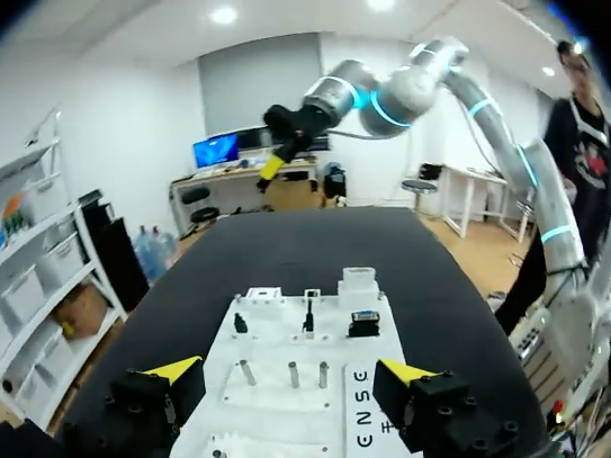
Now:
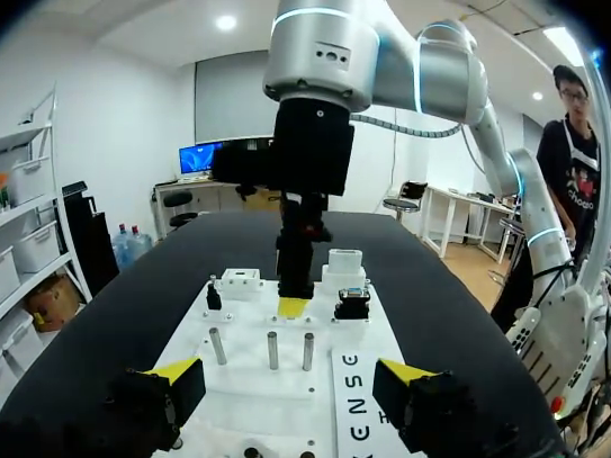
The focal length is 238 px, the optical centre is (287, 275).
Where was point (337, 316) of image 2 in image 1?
[350, 334]
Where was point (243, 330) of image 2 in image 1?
[268, 350]
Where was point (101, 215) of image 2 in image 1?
[120, 220]
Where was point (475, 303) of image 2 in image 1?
[483, 306]
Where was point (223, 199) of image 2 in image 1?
[241, 190]
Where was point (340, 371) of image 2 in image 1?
[351, 387]
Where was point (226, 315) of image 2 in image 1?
[252, 337]
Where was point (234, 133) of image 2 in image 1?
[246, 123]
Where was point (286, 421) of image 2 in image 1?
[305, 432]
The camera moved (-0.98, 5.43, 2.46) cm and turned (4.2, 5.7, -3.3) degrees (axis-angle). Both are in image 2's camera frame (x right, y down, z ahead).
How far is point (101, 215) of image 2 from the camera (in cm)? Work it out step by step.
Match in image 1: (120, 220)
Lens distortion: too large to triangulate
Depth by eye ≈ 127.3 cm
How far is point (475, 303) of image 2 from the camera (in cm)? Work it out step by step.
Match in image 1: (483, 306)
Lens distortion: too large to triangulate
Depth by eye ≈ 29.4 cm
